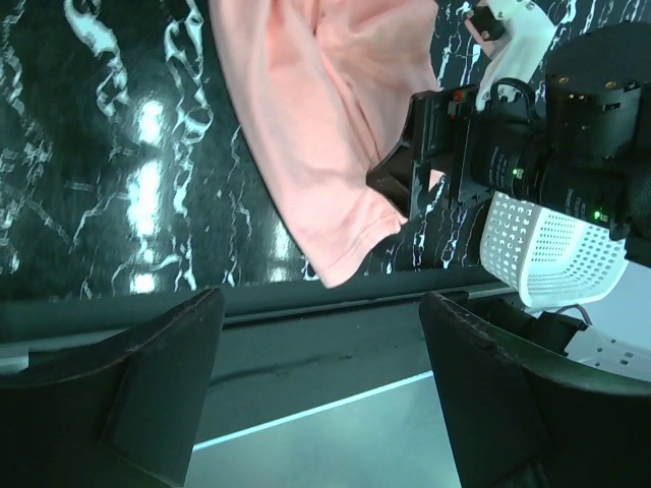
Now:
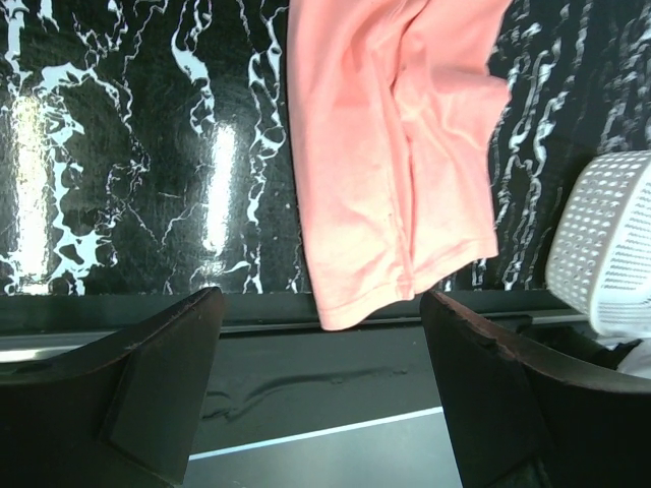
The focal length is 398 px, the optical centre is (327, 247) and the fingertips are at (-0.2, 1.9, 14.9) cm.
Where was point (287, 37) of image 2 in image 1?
[208, 3]
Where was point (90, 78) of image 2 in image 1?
out of view
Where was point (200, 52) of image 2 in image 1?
[105, 17]
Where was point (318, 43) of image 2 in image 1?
[245, 11]
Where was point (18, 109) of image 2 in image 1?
out of view
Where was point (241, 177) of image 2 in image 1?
[164, 164]
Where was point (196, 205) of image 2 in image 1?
[113, 197]
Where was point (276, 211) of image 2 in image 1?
[206, 200]
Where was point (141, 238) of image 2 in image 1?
[47, 237]
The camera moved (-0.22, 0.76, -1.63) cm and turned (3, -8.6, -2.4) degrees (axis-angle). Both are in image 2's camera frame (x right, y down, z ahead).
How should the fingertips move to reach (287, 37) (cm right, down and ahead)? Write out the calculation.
Match in image 1: (208, 3)
Lens distortion: small
Corrected for the turn = (208, 3) rotated by (-3, 8.6, 2.4) degrees = (282, 34)
Parallax in x = 282 - 287 = -5 px, too small to triangulate
Estimated depth ≈ 29.7 cm
Right of the camera ≈ -3.0 cm
Down from the camera ≈ -15.9 cm
Offset = (right, down, depth) - fingertips = (-3.0, -15.9, 29.7) - (-0.2, 1.9, 14.9) = (-2.8, -17.8, 14.8) cm
Between the fingers? no
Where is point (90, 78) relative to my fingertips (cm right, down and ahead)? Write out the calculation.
Match in image 1: out of view, so can't triangulate
Estimated depth ≈ 25.5 cm
Right of the camera ≈ -15.4 cm
Down from the camera ≈ -11.0 cm
Offset = (right, down, depth) - fingertips = (-15.4, -11.0, 25.5) - (-0.2, 1.9, 14.9) = (-15.2, -12.9, 10.6) cm
Between the fingers? no
